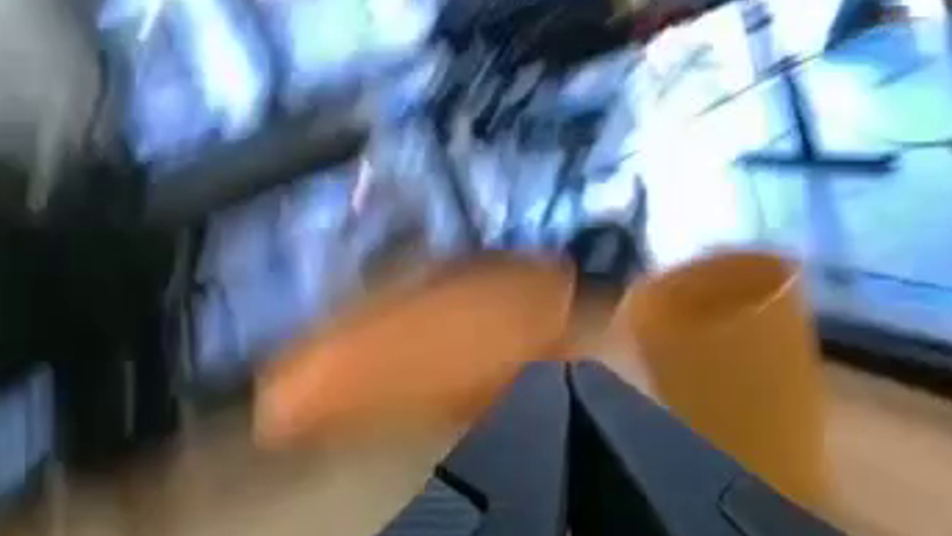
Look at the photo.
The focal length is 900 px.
Operator: how far away is the cup near (734, 345) from the camera in this shot
Robot: 13.8 inches
Operator: In this picture, the cup near (734, 345) is left of the gripper or right?
Robot: right
